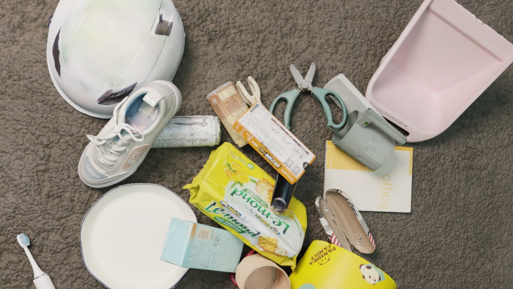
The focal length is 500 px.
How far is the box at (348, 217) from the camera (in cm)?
101.3
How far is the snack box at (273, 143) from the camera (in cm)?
91.9
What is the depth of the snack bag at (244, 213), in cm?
92.5
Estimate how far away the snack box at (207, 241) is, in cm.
89.0
